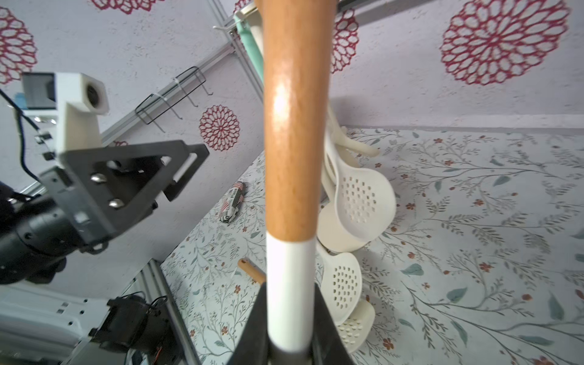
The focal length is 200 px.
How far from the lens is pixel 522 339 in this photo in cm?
25.2

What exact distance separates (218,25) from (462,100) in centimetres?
81.3

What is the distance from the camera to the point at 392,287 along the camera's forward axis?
0.349m

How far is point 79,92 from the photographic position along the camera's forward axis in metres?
0.175

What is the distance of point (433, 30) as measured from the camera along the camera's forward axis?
434mm

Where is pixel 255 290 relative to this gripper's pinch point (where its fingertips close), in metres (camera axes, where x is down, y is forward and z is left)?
(0.188, 0.370, 0.079)

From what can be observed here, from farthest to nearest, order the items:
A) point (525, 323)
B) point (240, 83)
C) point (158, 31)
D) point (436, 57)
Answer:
point (240, 83) → point (158, 31) → point (436, 57) → point (525, 323)

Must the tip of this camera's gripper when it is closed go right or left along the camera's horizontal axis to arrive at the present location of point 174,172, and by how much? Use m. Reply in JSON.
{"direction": "left", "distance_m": 0.100}

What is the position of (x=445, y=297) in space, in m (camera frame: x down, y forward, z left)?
(0.168, 0.309, -0.237)

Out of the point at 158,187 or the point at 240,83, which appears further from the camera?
the point at 240,83

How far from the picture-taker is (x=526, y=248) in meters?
0.303

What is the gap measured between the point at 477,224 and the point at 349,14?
51.5 centimetres

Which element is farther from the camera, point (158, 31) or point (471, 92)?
point (158, 31)

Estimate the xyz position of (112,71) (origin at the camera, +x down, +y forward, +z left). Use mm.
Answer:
(-290, 588, 511)

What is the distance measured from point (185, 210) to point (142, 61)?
0.485m

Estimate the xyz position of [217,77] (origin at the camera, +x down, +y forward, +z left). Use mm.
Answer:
(-364, 787, 279)

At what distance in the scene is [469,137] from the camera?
18.40 inches

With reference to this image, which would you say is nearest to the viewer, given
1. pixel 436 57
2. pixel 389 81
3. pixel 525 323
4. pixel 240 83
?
pixel 525 323

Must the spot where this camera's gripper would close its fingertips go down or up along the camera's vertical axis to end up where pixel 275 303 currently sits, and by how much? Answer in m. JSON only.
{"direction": "up", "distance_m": 0.017}

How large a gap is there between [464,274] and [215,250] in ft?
1.901

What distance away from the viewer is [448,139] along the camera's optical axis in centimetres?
49.1

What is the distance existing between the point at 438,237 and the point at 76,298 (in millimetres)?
671

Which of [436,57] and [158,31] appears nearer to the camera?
[436,57]

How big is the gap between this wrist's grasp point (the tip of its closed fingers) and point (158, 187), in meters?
0.139

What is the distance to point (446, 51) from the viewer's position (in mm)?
446

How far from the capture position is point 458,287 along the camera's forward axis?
311mm
